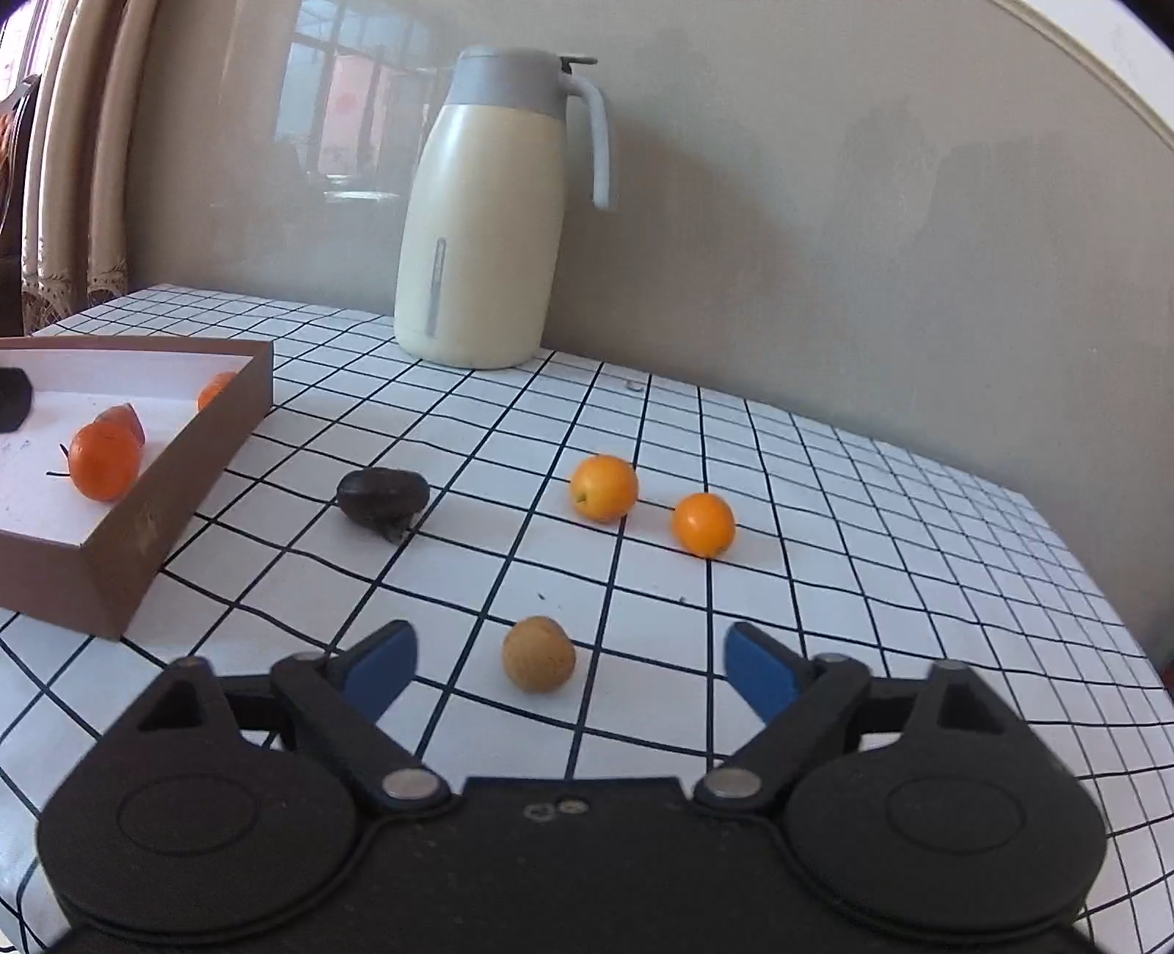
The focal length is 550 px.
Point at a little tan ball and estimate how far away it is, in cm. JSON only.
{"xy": [537, 653], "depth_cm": 17.6}
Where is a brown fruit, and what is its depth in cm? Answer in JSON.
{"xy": [125, 420], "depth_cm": 22.2}
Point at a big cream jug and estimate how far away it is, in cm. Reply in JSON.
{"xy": [480, 221], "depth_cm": 36.7}
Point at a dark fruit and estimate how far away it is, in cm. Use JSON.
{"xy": [383, 497], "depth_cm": 23.0}
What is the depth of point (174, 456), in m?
0.192
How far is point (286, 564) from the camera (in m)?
0.211
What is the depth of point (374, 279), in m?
0.535
